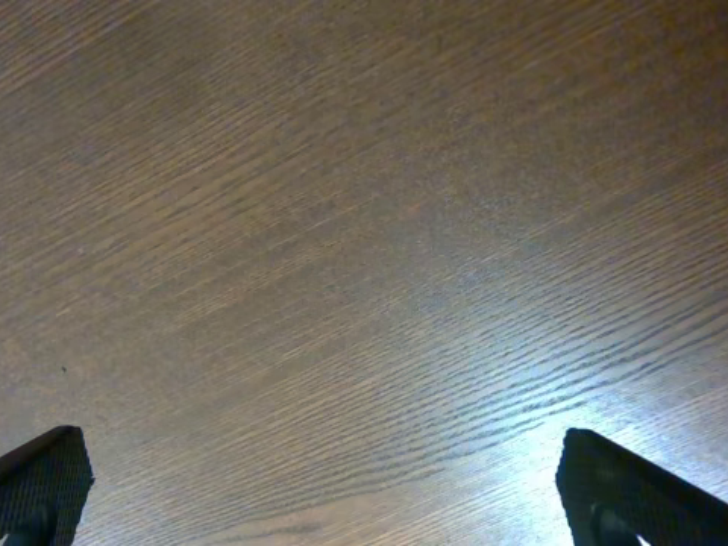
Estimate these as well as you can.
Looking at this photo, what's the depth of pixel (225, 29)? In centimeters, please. 22.3 centimeters
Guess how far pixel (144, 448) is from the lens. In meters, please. 0.254 meters
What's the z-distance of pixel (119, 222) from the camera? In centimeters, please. 23.4 centimeters
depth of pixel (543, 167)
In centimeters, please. 24.4 centimeters
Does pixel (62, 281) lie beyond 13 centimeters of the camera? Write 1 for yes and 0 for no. 1
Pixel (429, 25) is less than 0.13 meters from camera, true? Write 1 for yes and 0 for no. 0
